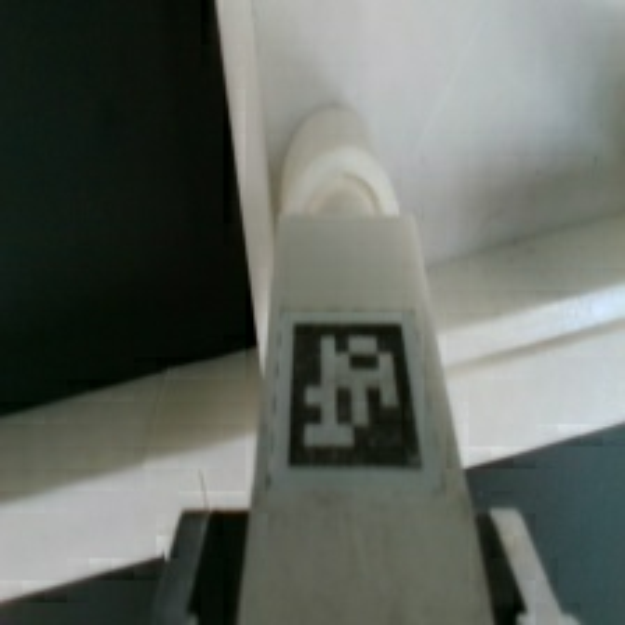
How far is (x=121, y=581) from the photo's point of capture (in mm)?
177

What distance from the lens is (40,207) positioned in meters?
0.137

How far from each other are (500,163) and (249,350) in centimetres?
9.1

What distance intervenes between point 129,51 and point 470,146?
0.104 m

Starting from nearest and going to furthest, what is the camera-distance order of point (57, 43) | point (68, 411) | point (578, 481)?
point (57, 43) → point (68, 411) → point (578, 481)

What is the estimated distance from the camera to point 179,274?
146 millimetres

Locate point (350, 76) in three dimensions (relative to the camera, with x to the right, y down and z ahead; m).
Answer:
(0.010, -0.039, 0.132)

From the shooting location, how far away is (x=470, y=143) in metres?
0.140

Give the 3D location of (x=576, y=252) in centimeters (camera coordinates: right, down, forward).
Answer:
(8.2, -1.0, 14.1)

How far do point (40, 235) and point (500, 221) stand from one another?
0.149 meters

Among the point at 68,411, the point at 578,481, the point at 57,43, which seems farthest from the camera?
the point at 578,481

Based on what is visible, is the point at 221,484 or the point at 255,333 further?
the point at 255,333

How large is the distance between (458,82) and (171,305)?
0.101 meters

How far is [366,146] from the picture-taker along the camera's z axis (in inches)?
4.78

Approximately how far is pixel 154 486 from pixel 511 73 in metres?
0.129

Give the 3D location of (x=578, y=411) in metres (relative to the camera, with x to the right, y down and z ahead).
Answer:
(0.081, 0.018, 0.137)

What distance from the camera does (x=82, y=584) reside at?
0.176 metres

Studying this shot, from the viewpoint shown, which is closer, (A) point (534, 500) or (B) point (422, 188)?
(B) point (422, 188)

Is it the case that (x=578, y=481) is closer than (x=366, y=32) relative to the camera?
No

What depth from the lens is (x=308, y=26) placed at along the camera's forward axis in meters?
0.127

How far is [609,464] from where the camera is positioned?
185mm

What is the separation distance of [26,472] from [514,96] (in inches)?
6.48

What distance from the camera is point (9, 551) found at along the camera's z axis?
132 millimetres
